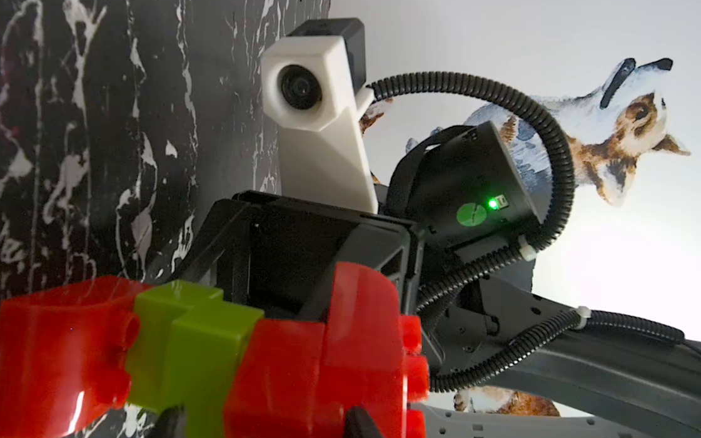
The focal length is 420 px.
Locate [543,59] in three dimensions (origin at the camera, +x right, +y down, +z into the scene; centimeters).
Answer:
(23.1, -18.7, 57.0)

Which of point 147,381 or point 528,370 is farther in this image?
point 528,370

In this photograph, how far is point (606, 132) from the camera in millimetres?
598

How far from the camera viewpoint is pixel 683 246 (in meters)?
0.64

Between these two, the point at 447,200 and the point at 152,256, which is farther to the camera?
the point at 447,200

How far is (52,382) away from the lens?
9.1cm

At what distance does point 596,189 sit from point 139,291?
636 millimetres

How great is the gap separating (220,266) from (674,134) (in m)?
0.62

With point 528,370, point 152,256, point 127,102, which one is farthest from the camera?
point 528,370

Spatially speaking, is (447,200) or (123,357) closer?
(123,357)

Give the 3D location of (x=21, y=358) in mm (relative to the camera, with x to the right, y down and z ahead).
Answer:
(-78, 31, 88)

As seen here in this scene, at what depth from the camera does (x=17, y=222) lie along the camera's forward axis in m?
0.09

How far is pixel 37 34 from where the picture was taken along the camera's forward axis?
0.281ft

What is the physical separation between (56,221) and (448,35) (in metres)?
0.55

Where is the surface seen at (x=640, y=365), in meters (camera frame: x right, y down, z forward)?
(0.168, 0.081, 0.298)

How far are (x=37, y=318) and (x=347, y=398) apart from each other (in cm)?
7.5

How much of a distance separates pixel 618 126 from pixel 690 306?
25.9cm

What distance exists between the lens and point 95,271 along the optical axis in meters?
0.12

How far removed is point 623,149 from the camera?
1.982 ft

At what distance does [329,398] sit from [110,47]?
11.0 centimetres

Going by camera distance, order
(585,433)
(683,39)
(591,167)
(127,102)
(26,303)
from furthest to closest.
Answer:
(591,167)
(683,39)
(585,433)
(127,102)
(26,303)

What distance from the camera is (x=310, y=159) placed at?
186 millimetres

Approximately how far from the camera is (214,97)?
196 millimetres
